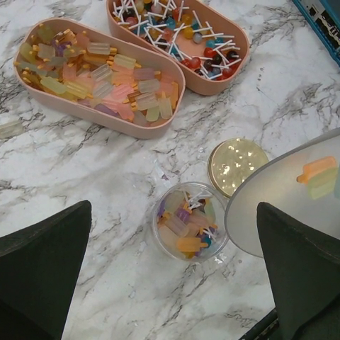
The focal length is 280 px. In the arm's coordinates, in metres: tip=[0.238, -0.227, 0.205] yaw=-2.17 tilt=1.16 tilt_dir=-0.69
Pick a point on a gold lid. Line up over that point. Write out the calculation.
Gold lid: at (237, 165)
Spot straight below the gripper: (152, 229)
Error right in the image ≈ 0.110 m
Error up in the image ≈ 0.085 m
Image right, in the arm's axes = (cos(yaw), sin(yaw)) = (cos(-2.17), sin(-2.17)) = (-0.564, -0.826)
Image up, in the arm's axes = (-sin(yaw), cos(yaw)) = (0.826, -0.564)
Move = error right × image right + error up × image up = 0.110 × (-0.564, -0.826) + 0.085 × (0.826, -0.564) = (0.008, -0.139) m
Goal = tip + move = (0.238, -0.227) + (0.008, -0.139) = (0.246, -0.366) m
Distance to move = √(0.008² + (-0.139)²) = 0.139 m
Lined up before the move (within 0.02 m)? 0.139 ≥ 0.02, so no
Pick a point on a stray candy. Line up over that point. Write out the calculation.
Stray candy: at (8, 129)
Spot straight below the gripper: (152, 229)
Error right in the image ≈ -0.168 m
Error up in the image ≈ 0.115 m
Image right, in the arm's axes = (cos(yaw), sin(yaw)) = (cos(-2.17), sin(-2.17)) = (-0.564, -0.826)
Image up, in the arm's axes = (-sin(yaw), cos(yaw)) = (0.826, -0.564)
Move = error right × image right + error up × image up = -0.168 × (-0.564, -0.826) + 0.115 × (0.826, -0.564) = (0.190, 0.074) m
Goal = tip + move = (0.238, -0.227) + (0.190, 0.074) = (0.428, -0.153) m
Distance to move = √(0.190² + 0.074²) = 0.204 m
Lined up before the move (within 0.02 m)? 0.204 ≥ 0.02, so no
